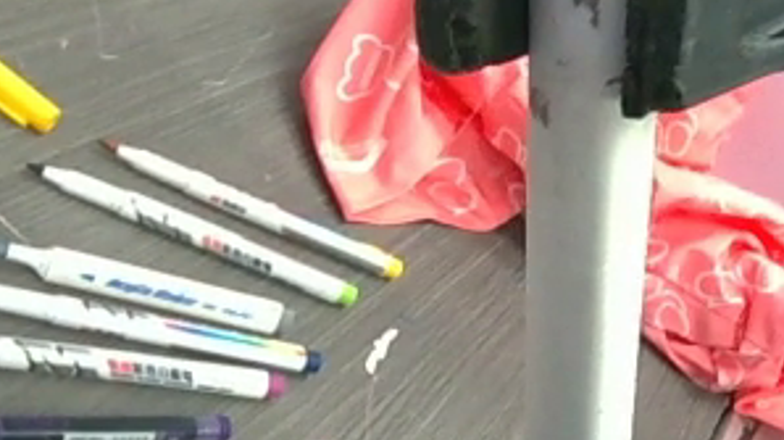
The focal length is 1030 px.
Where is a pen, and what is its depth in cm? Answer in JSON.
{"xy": [135, 206], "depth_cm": 38.5}
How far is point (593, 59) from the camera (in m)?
0.091
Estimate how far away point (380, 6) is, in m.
0.482
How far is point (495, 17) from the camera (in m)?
0.090
